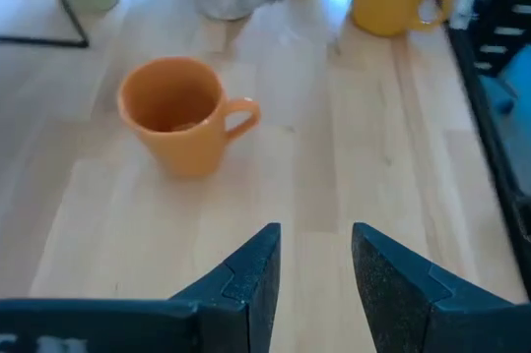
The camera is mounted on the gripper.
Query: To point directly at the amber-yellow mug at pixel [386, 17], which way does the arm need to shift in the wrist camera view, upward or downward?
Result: Up.
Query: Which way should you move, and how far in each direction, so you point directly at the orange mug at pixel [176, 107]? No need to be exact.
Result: 12 cm left, 1 cm up.
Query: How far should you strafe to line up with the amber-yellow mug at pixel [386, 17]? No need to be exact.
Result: 13 cm right.
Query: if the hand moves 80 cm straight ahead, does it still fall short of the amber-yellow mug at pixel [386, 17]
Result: No.
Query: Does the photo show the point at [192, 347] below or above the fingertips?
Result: Below.
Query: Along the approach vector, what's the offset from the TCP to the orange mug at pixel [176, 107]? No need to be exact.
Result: 24 cm.
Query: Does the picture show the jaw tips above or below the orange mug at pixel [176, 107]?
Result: Below.
